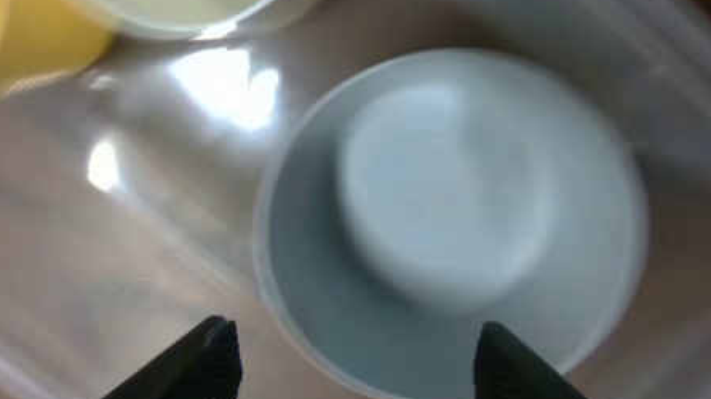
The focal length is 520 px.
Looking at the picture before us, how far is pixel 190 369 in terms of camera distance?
72 millimetres

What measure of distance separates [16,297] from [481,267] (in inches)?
8.77

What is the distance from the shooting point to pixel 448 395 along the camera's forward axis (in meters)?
0.19

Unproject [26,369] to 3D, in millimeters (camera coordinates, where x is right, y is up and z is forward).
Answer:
(-166, -86, 262)

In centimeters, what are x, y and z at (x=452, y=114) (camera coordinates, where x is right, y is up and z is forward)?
(4.1, 3.6, 21.9)

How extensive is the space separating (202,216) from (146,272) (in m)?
0.04

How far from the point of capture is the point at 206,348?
0.08 m

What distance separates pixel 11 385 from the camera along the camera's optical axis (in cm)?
26.5

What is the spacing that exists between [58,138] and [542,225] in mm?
217

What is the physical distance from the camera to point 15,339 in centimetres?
25.8

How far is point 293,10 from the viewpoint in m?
0.21

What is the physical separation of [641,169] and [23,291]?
0.29 m

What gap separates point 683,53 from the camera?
0.21 meters

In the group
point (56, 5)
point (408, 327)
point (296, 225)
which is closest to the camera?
point (56, 5)

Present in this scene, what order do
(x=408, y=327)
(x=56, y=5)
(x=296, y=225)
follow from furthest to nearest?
(x=408, y=327), (x=296, y=225), (x=56, y=5)

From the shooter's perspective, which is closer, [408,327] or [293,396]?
[408,327]

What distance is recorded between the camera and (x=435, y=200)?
0.23 metres

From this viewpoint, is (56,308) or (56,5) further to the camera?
(56,308)

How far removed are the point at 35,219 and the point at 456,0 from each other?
21.4 centimetres

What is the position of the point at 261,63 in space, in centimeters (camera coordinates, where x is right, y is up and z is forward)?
(-4.0, 5.8, 21.7)

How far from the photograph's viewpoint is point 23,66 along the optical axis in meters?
0.15

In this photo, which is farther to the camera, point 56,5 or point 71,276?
point 71,276

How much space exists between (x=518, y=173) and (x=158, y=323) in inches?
7.16
